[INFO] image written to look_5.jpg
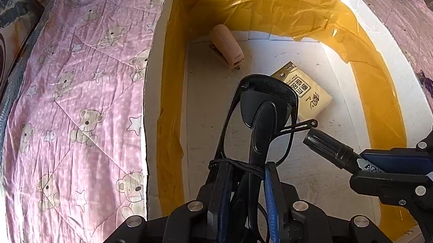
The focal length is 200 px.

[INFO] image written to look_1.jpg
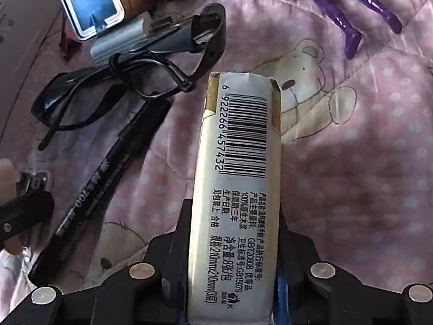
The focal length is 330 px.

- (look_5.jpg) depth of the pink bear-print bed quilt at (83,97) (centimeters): 23.5
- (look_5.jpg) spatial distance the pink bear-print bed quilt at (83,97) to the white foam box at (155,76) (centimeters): 20.9
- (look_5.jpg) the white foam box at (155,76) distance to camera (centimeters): 13.8
